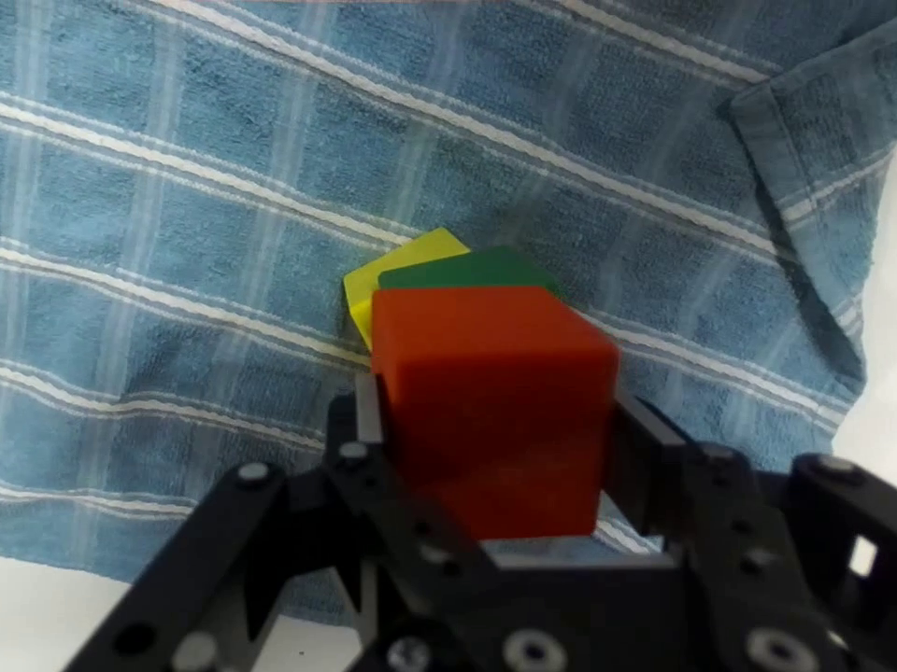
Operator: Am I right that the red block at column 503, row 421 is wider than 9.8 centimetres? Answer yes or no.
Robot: no
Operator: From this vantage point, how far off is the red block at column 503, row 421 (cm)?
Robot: approx. 14.2 centimetres
